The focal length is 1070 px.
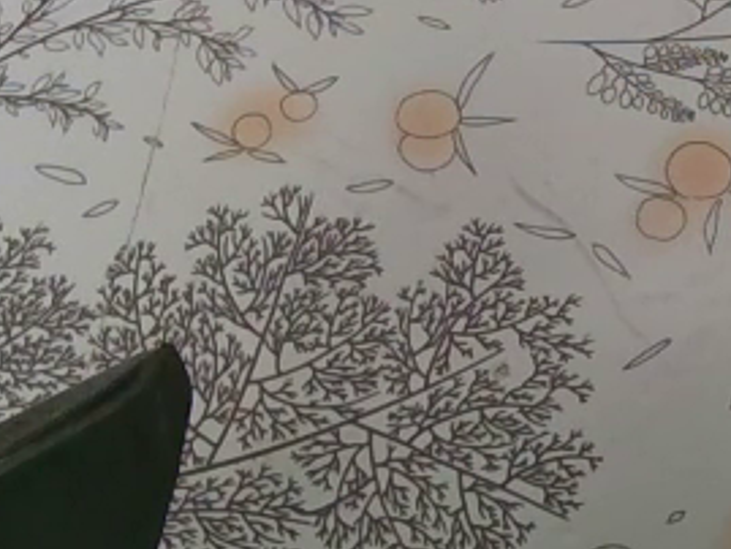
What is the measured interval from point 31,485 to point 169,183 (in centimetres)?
8.5

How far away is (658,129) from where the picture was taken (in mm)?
178

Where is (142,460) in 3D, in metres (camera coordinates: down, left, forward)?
(0.023, 0.027, 0.140)

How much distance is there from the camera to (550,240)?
0.576ft

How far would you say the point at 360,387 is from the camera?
174 mm

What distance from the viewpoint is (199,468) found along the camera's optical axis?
0.17m

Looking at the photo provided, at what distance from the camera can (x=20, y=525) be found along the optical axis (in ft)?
0.36

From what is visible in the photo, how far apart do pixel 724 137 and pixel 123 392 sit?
10.6 centimetres

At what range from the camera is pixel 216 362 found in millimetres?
178

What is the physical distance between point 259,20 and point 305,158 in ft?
0.09

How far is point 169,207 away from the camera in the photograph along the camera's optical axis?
18.6cm

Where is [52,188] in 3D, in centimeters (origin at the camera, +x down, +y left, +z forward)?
(-1.5, 5.2, 19.0)

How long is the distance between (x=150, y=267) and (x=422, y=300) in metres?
0.04

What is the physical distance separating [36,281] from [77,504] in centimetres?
7.3

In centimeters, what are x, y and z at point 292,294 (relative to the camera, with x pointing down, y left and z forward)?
(0.3, 1.1, 17.9)

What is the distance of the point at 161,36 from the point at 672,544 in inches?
4.82

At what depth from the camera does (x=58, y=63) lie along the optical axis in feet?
0.64

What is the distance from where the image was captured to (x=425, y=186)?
18.1 cm
